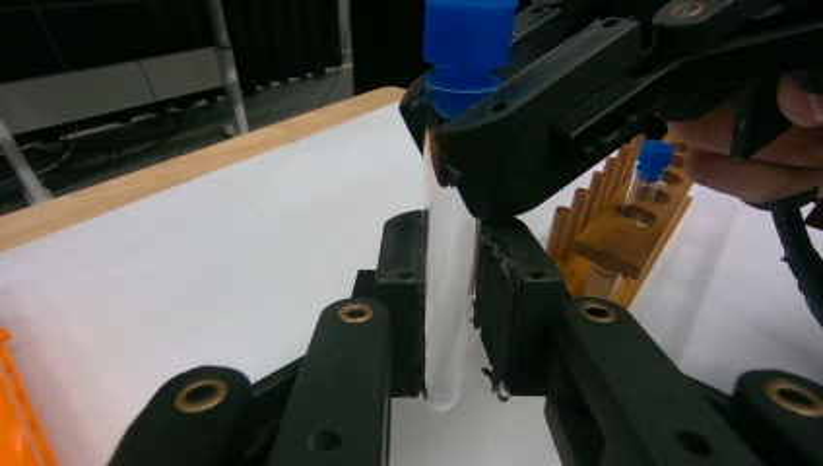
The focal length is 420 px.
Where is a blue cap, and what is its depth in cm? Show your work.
Position in the image: (655, 156)
Edge pixels: (648, 179), (660, 142)
Size in pixels = √((660 - 648)² + (179 - 142)²) = 39 px
Real size ≈ 2.0 cm
Distance from the camera = focal length · real size / size in pixels = 420 · 2.0 / 39 = 21.5 cm
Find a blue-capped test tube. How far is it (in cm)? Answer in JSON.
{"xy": [470, 24], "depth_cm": 6.3}
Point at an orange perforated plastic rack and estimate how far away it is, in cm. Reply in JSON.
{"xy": [24, 445], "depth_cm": 19.5}
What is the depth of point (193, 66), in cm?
160.9
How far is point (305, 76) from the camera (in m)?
2.509
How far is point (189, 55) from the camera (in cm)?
158.2
